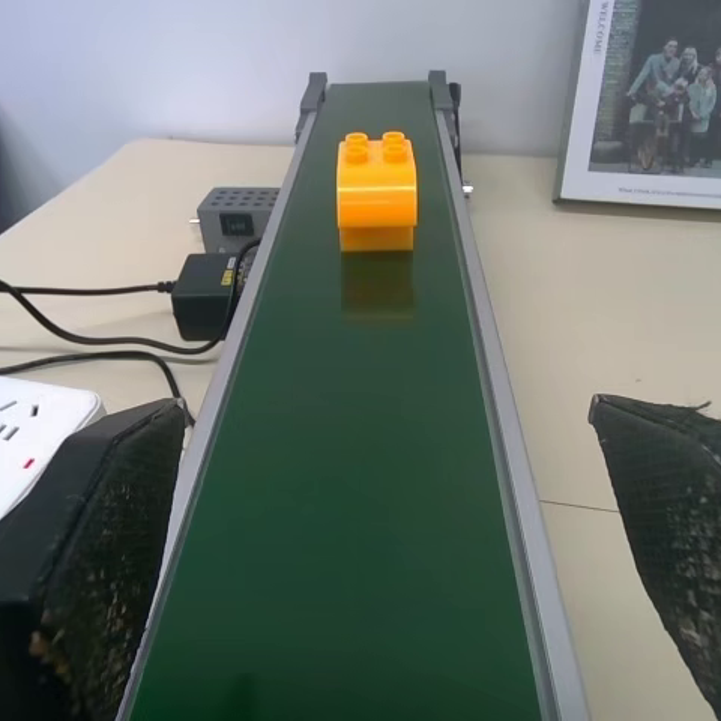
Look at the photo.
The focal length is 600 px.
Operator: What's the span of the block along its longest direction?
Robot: 5.1 centimeters
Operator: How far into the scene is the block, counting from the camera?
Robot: 23.8 centimeters
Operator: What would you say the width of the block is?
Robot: 3.2 centimeters
